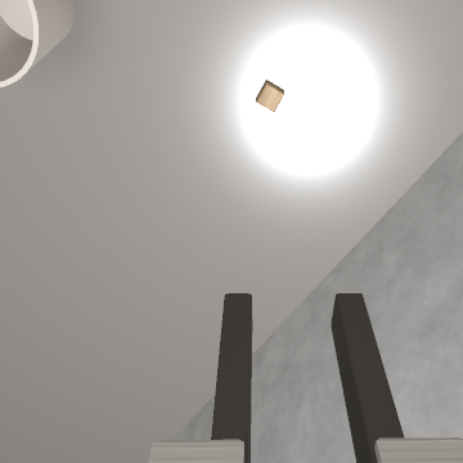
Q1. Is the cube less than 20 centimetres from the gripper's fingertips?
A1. No.

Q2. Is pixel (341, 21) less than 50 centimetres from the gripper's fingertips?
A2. Yes.

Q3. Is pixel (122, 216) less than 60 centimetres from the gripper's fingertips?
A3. Yes.

